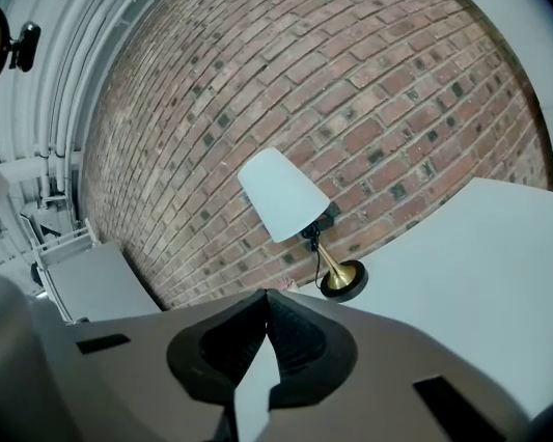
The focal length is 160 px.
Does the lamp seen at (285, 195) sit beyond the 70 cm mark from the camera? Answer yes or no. no
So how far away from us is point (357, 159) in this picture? 36.6 cm
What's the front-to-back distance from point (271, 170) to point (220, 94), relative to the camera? 9.5 cm
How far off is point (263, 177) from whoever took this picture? 30.0 cm
